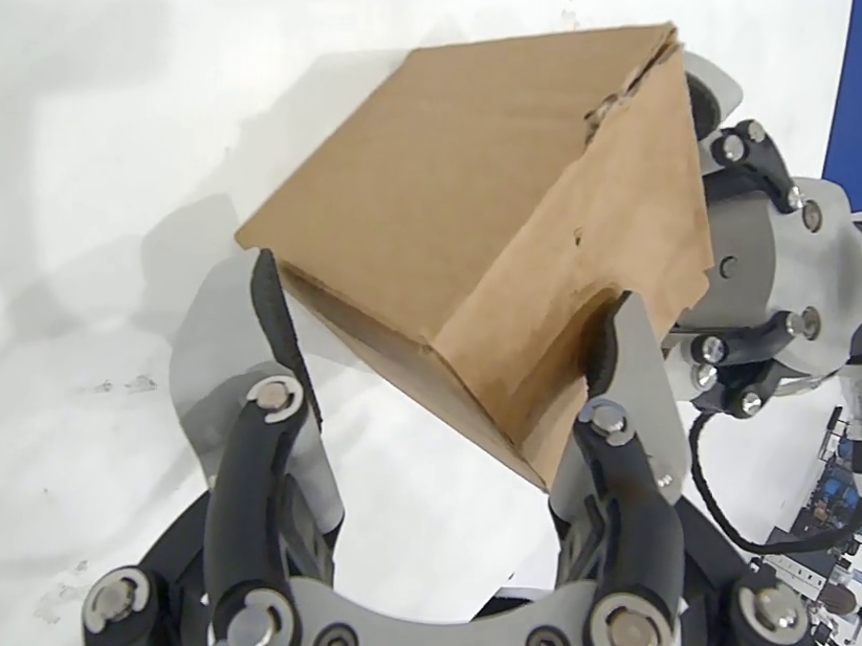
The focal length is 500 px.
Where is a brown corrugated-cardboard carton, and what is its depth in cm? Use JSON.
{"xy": [464, 228], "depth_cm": 9.9}
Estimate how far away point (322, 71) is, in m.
0.13
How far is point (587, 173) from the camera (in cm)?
9.9
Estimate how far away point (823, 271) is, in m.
0.17
